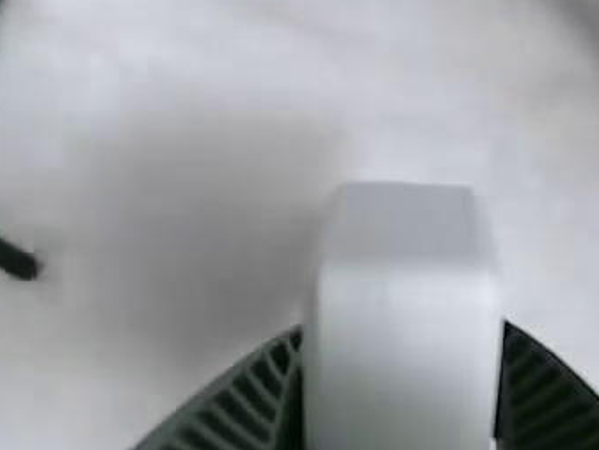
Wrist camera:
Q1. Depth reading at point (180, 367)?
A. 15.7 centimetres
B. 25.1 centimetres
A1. A

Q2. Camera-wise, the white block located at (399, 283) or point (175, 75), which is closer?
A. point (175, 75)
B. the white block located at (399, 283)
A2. B

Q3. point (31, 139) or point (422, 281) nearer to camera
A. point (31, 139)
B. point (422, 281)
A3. B

